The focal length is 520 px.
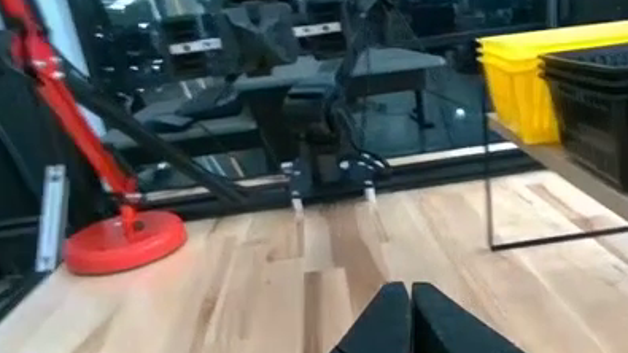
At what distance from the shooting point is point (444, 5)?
354.3cm

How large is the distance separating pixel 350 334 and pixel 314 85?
666 millimetres

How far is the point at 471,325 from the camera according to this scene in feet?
0.258

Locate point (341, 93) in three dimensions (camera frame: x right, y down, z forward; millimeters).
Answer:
(41, -119, 750)

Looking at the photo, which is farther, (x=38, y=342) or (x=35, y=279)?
(x=35, y=279)

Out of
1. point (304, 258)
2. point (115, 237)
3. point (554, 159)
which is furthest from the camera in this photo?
point (115, 237)

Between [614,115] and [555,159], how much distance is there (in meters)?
0.094

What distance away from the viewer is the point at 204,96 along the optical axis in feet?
4.934

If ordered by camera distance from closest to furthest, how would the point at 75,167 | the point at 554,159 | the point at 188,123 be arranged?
1. the point at 554,159
2. the point at 75,167
3. the point at 188,123

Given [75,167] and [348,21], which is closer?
[348,21]

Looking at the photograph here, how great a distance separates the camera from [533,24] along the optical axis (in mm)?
3496

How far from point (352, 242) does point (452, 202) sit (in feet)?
0.532

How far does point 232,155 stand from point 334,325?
2.678 feet

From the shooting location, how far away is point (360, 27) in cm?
59.2

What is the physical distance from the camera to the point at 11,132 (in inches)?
116.71

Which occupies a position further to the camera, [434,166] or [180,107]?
[180,107]

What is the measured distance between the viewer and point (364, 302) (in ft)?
1.560

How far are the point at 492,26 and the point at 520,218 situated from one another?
3273mm

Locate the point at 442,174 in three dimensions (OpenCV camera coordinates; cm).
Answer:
(19.9, -0.4, 78.2)

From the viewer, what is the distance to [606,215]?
0.567 meters

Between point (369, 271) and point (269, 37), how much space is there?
0.831 feet

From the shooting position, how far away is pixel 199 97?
1527 mm

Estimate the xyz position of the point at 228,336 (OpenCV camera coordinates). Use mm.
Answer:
(-76, 143, 460)
